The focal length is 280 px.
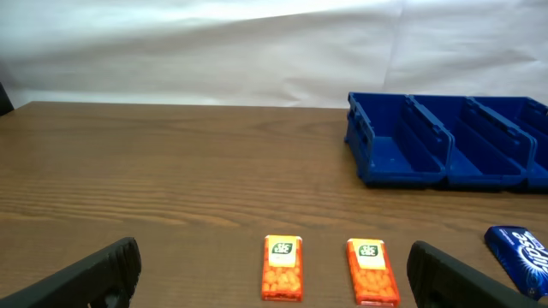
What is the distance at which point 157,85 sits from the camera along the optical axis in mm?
582

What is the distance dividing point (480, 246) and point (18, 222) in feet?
1.70

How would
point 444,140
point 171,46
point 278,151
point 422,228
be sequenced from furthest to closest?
1. point 171,46
2. point 278,151
3. point 444,140
4. point 422,228

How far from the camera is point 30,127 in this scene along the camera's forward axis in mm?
514

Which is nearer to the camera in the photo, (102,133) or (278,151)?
(278,151)

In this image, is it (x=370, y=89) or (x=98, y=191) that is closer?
(x=98, y=191)

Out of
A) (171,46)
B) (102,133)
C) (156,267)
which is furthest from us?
(171,46)

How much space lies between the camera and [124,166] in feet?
1.35

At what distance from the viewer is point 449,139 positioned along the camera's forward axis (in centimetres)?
33.5

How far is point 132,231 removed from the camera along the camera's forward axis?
1.016ft

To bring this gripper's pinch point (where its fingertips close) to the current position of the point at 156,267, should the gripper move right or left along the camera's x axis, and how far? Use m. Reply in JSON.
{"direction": "left", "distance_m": 0.110}

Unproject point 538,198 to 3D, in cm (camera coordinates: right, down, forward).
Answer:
(35.3, 5.8, 36.0)

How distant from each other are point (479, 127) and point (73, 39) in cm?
73.9

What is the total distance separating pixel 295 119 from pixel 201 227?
310 mm

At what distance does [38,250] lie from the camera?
288 mm

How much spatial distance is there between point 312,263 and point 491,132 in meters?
0.33

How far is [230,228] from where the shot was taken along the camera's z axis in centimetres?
31.4

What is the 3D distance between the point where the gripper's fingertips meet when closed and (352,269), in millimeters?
193

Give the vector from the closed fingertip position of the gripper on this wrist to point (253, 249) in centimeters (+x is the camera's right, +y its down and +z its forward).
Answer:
(-1.5, 6.3, 19.4)

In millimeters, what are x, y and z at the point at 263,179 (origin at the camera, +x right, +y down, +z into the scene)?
(-7, 34, 389)

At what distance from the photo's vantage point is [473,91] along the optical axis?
561 mm

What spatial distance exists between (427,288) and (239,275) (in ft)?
0.70

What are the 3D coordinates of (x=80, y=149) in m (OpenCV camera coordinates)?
(-0.307, -0.009, 0.452)

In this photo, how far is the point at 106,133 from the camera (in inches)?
19.42

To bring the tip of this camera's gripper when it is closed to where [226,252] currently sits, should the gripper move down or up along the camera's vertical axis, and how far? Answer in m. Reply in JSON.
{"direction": "down", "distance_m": 0.066}

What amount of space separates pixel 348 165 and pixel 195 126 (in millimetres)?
286
